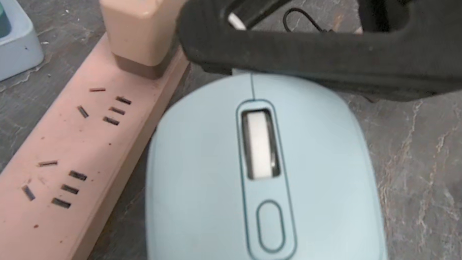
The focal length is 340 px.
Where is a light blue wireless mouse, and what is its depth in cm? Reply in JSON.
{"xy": [267, 252], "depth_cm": 6.8}
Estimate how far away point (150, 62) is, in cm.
17.7
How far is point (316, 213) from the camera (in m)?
0.072
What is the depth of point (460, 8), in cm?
7.4
